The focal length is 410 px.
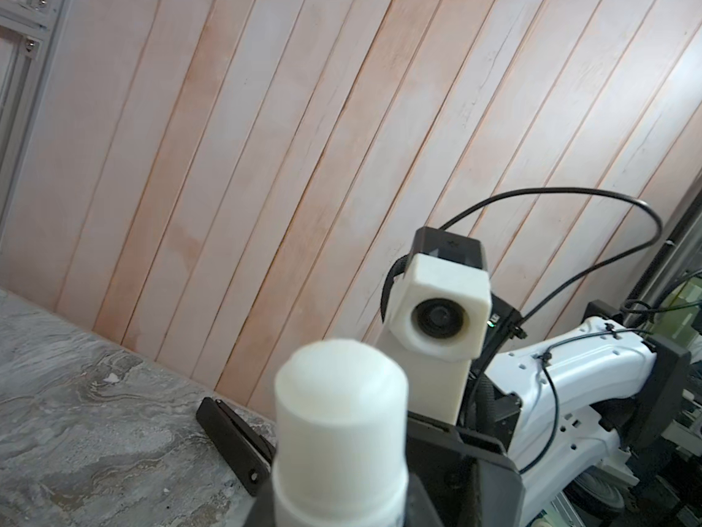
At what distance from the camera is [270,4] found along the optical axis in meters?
0.627

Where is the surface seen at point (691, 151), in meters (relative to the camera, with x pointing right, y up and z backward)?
(0.546, 0.169, -0.681)

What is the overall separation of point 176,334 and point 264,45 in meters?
0.487

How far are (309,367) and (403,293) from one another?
99mm

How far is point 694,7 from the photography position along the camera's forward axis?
0.635 metres

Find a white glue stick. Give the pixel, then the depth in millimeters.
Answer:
(341,458), 68 millimeters

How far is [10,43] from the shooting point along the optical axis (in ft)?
1.918

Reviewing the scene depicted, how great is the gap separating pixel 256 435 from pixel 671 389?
507 mm

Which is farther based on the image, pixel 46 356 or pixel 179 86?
pixel 179 86

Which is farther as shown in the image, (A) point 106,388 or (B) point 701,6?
(B) point 701,6

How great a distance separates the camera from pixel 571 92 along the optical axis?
66.4cm

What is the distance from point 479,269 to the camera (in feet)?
0.559

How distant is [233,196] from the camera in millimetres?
693

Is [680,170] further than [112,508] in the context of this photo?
Yes

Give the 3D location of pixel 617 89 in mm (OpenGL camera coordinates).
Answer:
(417, 256, -662)

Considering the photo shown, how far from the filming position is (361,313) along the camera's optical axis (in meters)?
0.746

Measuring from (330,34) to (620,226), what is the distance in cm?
56.3

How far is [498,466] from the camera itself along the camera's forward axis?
181 millimetres
